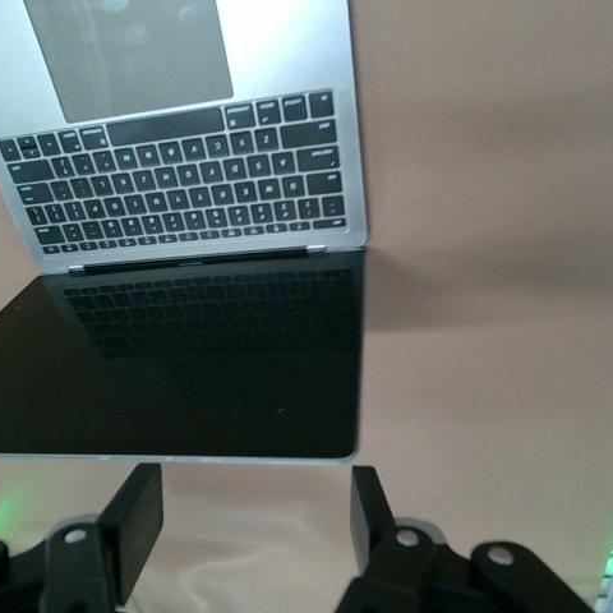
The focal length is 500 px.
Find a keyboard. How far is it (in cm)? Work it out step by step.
Position in the image: (242, 169)
Opposite edges: (164, 115), (178, 241)
Size in the image = sqrt((178 - 164)^2 + (241 - 115)^2) = 127 px
Real size: about 9.9 cm
Depth = focal length * real size / size in the image = 500 * 9.9 / 127 = 39.0 cm
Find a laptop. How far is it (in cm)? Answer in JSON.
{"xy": [151, 130], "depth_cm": 37.0}
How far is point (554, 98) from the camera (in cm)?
32.8
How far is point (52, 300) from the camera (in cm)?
40.6
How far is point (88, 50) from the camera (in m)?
0.348
